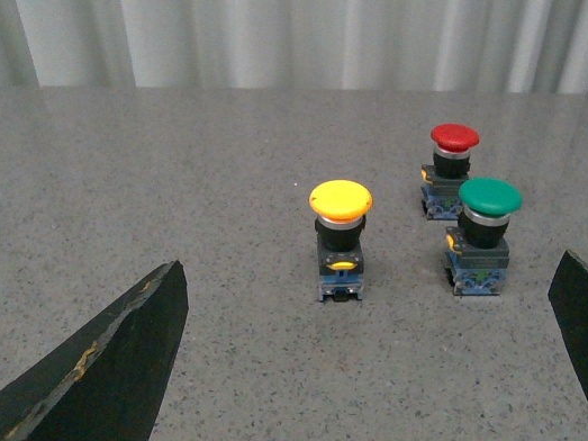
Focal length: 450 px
(1) Which of the yellow cap at 335,199 or the green button at 492,198 would a right-to-left scan of the image pass over second?
Solution: The yellow cap
(2) Would shifting the gripper to the right, as the camera sees it, shrink its sideways misalignment with the green button at 492,198?
Solution: Yes
